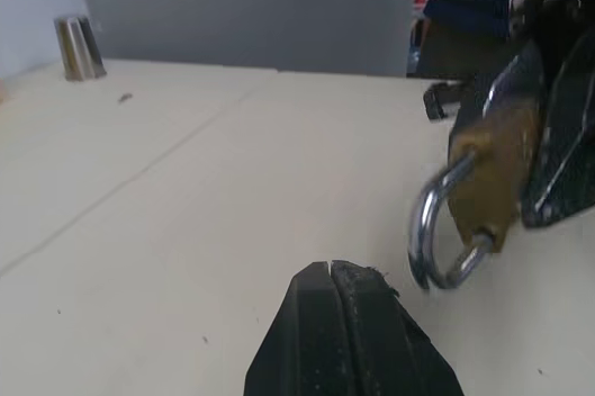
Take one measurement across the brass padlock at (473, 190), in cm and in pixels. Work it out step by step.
True span: about 1.7 cm
Edge pixels: (439, 173), (517, 213)
Span in pixels = sqrt((517 - 439)^2 + (213 - 173)^2) = 88 px
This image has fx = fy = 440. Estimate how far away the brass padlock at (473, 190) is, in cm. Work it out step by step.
Depth = focal length * true span / span in pixels = 440 * 1.7 / 88 = 8.5 cm
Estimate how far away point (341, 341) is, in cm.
6.6
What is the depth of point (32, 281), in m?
0.246
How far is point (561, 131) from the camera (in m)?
0.086
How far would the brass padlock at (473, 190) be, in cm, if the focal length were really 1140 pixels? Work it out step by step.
Depth = focal length * true span / span in pixels = 1140 * 1.7 / 88 = 22.0 cm
